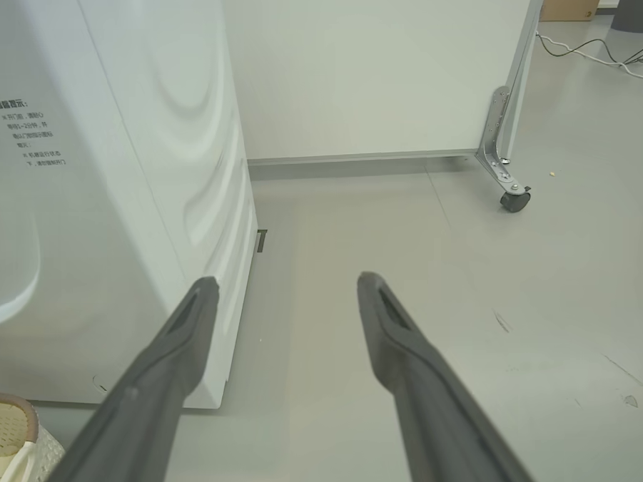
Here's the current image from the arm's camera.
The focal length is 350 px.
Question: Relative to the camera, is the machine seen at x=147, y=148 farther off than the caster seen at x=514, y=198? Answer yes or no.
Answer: No

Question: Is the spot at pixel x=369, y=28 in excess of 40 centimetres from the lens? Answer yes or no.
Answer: Yes

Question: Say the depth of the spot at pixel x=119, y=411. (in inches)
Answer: 2.4 inches

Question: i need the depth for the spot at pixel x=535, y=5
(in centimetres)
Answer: 74.7 centimetres

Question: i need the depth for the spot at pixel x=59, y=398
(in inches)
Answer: 18.9 inches

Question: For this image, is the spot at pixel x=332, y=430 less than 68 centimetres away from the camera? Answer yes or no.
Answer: Yes

